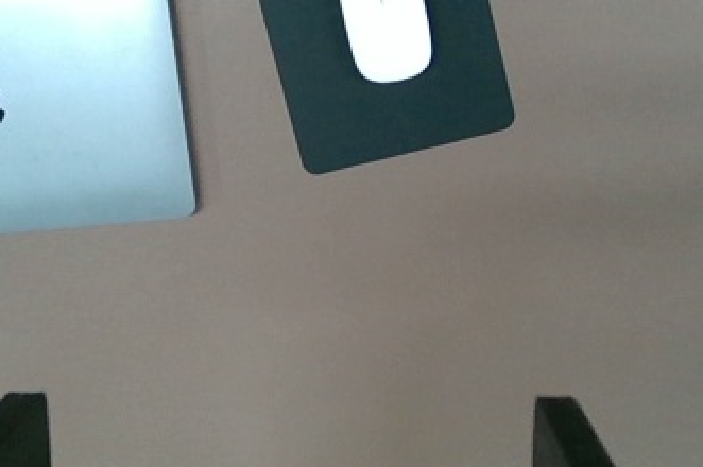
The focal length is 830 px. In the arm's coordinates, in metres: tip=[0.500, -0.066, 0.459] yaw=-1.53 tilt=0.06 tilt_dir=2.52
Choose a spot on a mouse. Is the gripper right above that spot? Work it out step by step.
Mouse: at (385, 18)
Where the gripper would land: (350, 129)
Error right in the picture ≈ 0.027 m
Error up in the picture ≈ 0.083 m
Picture right, in the arm's axes = (cos(yaw), sin(yaw)) = (cos(-1.53), sin(-1.53)) = (0.041, -0.999)
Picture up, in the arm's axes = (-sin(yaw), cos(yaw)) = (0.999, 0.041)
Move = error right × picture right + error up × picture up = 0.027 × (0.041, -0.999) + 0.083 × (0.999, 0.041) = (0.084, -0.024) m
Target = tip + move = (0.500, -0.066) + (0.084, -0.024) = (0.584, -0.090) m
Distance to move = √(0.084² + (-0.024)²) = 0.087 m
Lined up (within 0.02 m)? 0.087 ≥ 0.02, so no
